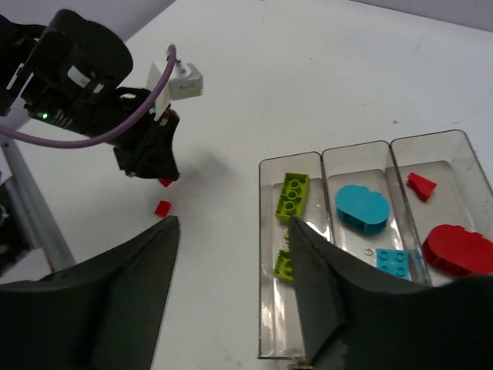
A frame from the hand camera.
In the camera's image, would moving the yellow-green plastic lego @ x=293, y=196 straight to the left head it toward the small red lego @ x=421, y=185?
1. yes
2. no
2
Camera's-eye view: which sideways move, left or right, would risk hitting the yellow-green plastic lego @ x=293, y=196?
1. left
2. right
2
